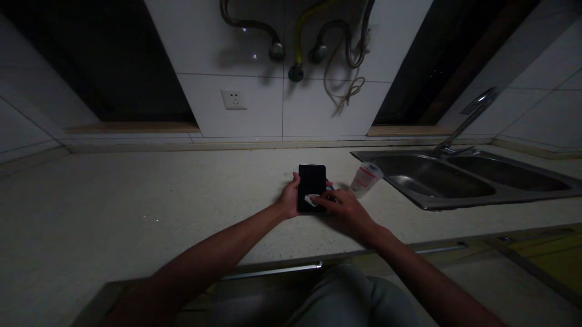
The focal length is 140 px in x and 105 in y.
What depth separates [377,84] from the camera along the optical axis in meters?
0.570

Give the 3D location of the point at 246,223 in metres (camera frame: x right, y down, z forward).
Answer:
(-0.083, 0.157, 0.281)

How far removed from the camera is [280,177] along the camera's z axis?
50.9 centimetres

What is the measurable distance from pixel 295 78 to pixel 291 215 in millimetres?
621

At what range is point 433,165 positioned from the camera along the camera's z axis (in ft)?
2.405

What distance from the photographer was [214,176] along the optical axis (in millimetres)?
504

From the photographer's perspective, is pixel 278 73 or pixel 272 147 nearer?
pixel 278 73

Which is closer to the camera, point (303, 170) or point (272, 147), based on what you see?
point (303, 170)

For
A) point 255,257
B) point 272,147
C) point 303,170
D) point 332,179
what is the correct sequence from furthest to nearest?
point 272,147, point 332,179, point 303,170, point 255,257

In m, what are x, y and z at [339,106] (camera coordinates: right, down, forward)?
(0.222, -0.333, 0.617)

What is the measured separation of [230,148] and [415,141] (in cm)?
104.5

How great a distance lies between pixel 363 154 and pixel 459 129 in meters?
0.403

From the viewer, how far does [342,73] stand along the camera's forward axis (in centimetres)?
52.9

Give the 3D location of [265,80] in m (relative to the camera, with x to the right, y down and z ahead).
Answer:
(-0.085, -0.414, 0.526)

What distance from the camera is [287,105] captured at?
599 millimetres

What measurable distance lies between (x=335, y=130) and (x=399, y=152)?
0.400 metres

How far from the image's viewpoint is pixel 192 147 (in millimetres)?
667

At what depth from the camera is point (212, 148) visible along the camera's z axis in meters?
0.682

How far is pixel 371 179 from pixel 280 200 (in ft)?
0.766

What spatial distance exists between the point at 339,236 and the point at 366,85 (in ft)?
2.317

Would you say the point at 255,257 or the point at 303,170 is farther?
the point at 303,170

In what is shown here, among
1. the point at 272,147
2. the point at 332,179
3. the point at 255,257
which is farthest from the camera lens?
the point at 272,147

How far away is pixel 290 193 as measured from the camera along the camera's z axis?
328 mm
